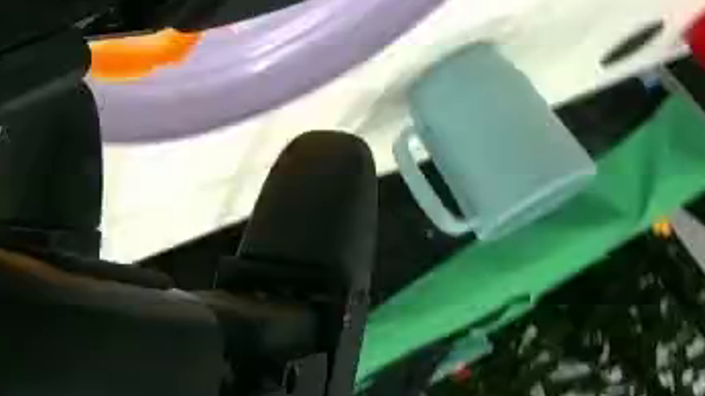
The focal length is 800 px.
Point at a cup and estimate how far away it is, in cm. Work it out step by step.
Pixel: (506, 155)
Edge pixels: (417, 200), (542, 99)
Span in the image = sqrt((542 - 417)^2 + (200 - 99)^2) = 161 px
Actual span ≈ 9.3 cm
Depth = focal length * actual span / span in the image = 800 * 9.3 / 161 = 46.2 cm
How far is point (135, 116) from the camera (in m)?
0.293
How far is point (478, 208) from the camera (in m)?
0.440
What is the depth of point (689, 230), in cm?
206.2
